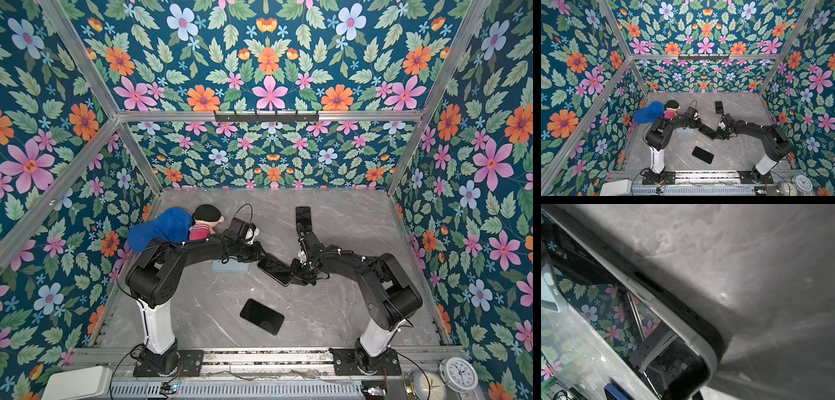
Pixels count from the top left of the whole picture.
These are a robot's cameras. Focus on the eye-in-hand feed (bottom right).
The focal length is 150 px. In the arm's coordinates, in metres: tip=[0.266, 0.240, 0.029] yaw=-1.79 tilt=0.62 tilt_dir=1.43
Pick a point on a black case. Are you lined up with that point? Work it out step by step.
Black case: at (702, 323)
Where the gripper would land if lowered vertically: (678, 396)
Offset right in the picture ≈ 0.007 m
Offset up in the picture ≈ 0.050 m
Picture right, in the arm's axes = (cos(yaw), sin(yaw)) = (cos(-1.79), sin(-1.79)) = (-0.217, -0.976)
Picture up, in the arm's axes = (-sin(yaw), cos(yaw)) = (0.976, -0.217)
Move = offset right × picture right + offset up × picture up = 0.007 × (-0.217, -0.976) + 0.050 × (0.976, -0.217) = (0.047, -0.018) m
New position = tip + move = (0.266, 0.240) + (0.047, -0.018) = (0.313, 0.222) m
Length of the move = √(0.047² + (-0.018)²) = 0.050 m
Lined up (within 0.02 m)? 0.050 ≥ 0.02, so no
